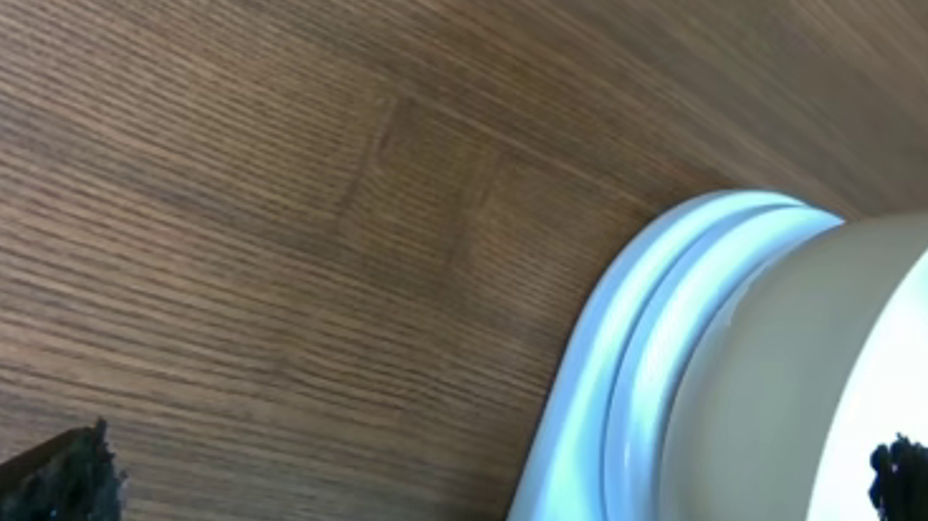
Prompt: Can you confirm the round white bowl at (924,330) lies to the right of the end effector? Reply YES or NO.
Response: YES

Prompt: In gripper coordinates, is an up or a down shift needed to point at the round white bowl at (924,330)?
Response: down

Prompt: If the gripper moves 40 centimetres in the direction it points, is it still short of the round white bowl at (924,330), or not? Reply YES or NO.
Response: NO

